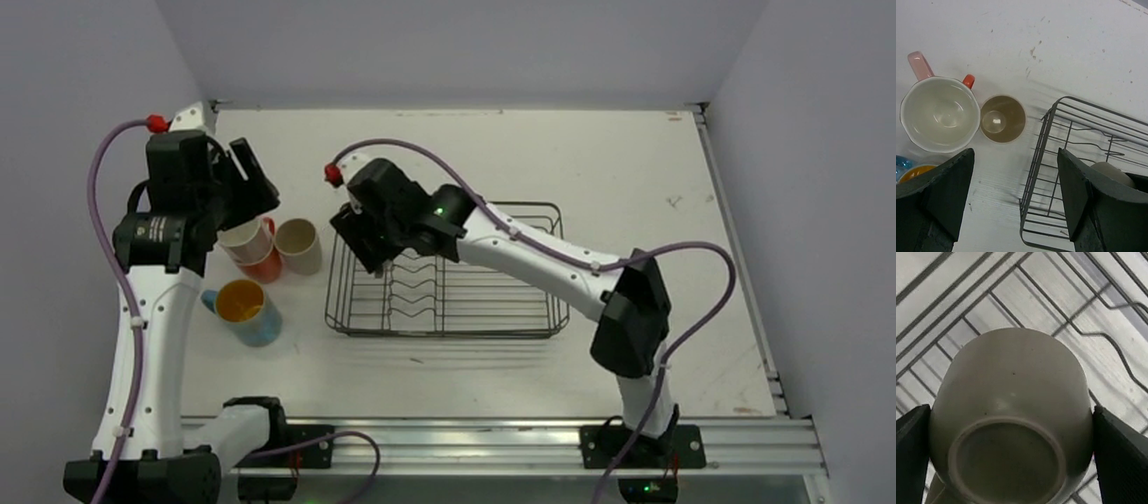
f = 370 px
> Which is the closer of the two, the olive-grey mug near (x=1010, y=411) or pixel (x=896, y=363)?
the olive-grey mug near (x=1010, y=411)
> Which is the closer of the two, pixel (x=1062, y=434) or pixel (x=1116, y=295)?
pixel (x=1062, y=434)
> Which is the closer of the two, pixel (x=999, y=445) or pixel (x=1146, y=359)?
pixel (x=999, y=445)
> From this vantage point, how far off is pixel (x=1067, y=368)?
13.3 cm
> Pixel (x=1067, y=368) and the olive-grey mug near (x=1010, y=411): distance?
3.3 cm
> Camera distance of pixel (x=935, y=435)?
12.2 cm
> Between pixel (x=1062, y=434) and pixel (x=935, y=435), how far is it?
4.2 cm
